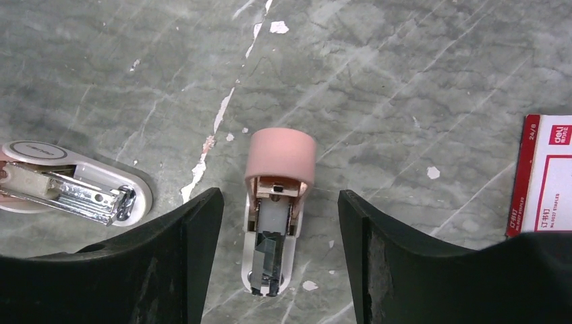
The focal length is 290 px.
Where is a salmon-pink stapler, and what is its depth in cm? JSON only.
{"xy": [54, 179], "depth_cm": 13.6}
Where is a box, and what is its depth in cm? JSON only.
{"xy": [541, 207], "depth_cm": 15.2}
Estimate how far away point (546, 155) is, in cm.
14.7
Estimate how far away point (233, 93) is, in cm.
14.9
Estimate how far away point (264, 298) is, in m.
0.170
